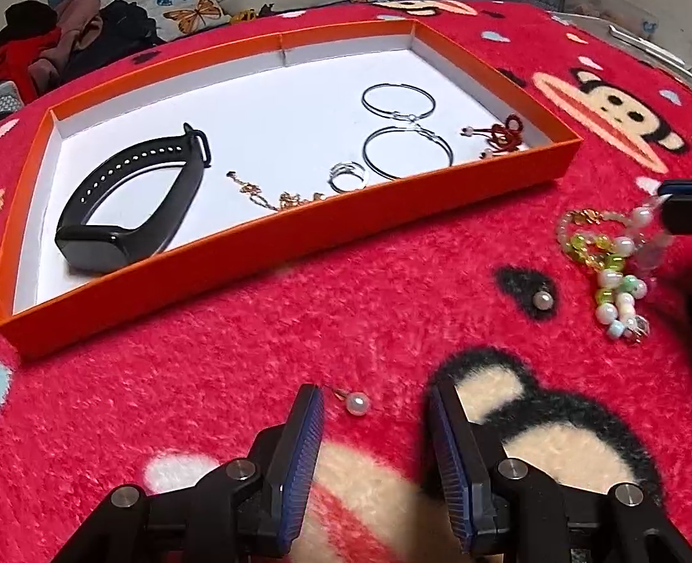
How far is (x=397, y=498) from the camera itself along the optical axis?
11.3cm

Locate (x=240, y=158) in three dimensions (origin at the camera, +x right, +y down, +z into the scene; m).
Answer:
(-0.059, -0.067, 0.206)

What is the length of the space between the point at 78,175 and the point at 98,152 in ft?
0.07

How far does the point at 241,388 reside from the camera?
0.444ft

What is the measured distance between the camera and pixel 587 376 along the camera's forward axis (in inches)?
5.36

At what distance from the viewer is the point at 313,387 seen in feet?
0.39

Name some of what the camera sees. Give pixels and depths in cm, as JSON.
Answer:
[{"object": "blanket", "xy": [310, 326], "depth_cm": 15.0}, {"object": "pearl earring", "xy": [354, 402], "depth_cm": 13.1}]

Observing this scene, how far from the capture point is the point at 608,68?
0.34 metres

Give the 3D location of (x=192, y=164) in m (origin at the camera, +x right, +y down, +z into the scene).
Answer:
(-0.076, -0.058, 0.181)

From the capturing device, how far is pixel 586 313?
15.5cm

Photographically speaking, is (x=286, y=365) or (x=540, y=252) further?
(x=540, y=252)

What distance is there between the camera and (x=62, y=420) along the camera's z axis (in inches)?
4.86

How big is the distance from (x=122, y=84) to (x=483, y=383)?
29.3 cm

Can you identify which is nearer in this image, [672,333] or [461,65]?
[672,333]

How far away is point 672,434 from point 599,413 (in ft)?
0.14

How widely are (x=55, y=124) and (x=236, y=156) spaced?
16.1 centimetres

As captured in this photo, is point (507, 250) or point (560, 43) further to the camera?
point (560, 43)

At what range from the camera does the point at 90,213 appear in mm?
181
